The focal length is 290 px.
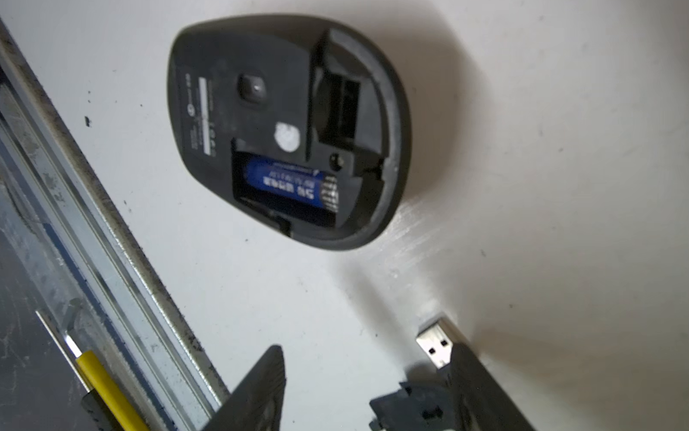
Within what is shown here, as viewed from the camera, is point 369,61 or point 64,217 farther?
point 64,217

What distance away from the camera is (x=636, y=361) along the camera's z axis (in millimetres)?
79

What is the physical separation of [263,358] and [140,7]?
136mm

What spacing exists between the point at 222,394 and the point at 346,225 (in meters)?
0.146

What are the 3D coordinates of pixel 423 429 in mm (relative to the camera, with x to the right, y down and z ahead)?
(31, 77, 115)

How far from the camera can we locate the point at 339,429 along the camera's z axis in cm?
13.7

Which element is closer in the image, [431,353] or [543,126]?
[543,126]

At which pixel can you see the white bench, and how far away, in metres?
[569,124], 0.070 metres

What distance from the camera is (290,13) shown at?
92 millimetres

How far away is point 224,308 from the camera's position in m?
0.150

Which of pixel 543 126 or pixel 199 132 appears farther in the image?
pixel 199 132

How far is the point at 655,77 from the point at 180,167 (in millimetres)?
163

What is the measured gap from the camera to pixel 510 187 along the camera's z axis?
0.080 metres

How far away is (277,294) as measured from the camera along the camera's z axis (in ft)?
0.431

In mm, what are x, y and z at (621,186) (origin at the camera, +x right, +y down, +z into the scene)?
(70, -7, 69)

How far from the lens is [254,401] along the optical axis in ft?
0.252

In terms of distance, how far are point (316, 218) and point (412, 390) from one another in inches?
2.92

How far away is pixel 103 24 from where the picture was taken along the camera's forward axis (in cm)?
13.1
